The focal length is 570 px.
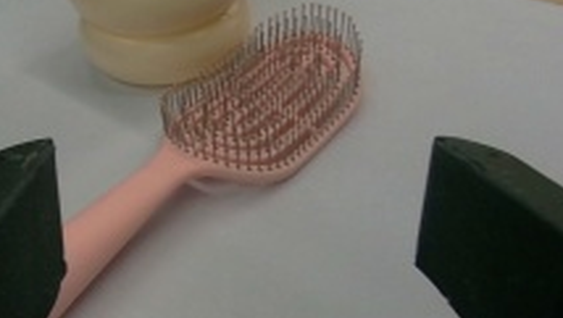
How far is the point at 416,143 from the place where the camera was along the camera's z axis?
289 millimetres

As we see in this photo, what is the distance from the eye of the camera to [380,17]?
1.245ft

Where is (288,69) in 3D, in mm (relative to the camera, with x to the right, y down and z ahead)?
(2, -49, 320)

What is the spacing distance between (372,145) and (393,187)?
0.030 metres

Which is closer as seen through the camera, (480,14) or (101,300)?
(101,300)

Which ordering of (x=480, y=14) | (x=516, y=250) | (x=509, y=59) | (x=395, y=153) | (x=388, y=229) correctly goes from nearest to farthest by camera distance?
(x=516, y=250)
(x=388, y=229)
(x=395, y=153)
(x=509, y=59)
(x=480, y=14)

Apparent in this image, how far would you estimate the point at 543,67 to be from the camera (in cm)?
33.7

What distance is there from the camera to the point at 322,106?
0.300 meters

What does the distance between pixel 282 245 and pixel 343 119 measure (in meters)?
0.084

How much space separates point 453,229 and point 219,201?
17.0cm

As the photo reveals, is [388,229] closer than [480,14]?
Yes

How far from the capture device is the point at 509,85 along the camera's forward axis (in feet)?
1.062

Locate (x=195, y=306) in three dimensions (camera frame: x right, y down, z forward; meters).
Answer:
(-0.033, 0.057, 0.218)

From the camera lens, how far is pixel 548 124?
0.983 ft

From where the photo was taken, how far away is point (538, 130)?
11.67 inches

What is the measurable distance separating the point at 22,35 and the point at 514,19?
314 millimetres

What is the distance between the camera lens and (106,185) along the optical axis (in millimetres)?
266

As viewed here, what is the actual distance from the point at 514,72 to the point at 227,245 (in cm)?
19.3

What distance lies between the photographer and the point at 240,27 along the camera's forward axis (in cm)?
32.9

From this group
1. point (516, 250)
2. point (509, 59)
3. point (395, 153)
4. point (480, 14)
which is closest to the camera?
point (516, 250)

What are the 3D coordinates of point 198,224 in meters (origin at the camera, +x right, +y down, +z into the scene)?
(-0.037, 0.029, 0.248)

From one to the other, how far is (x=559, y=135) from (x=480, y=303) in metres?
0.226

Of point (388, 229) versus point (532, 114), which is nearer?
point (388, 229)
